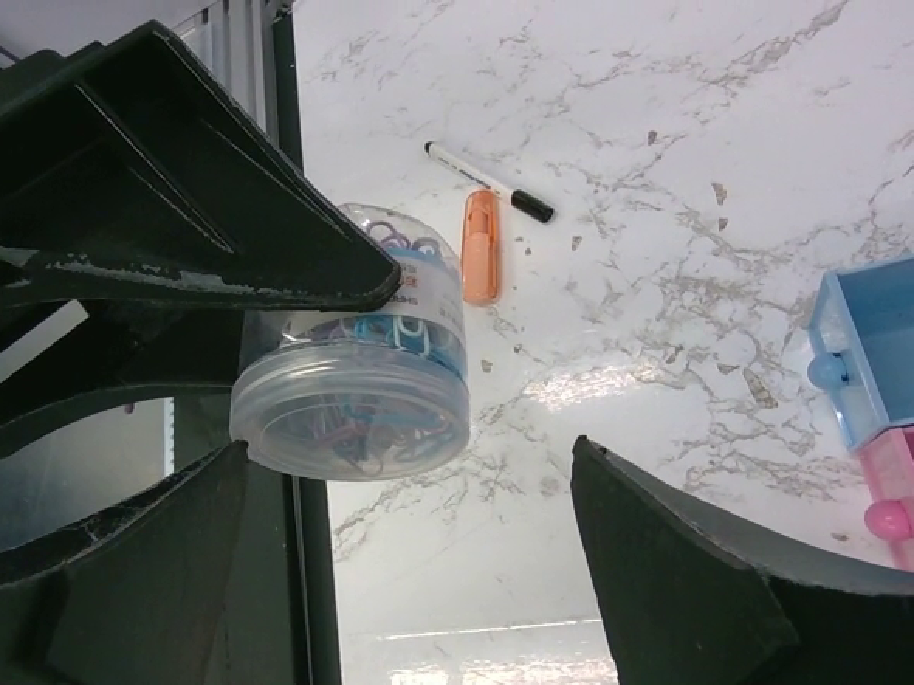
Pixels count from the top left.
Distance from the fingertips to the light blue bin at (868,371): 0.226m.
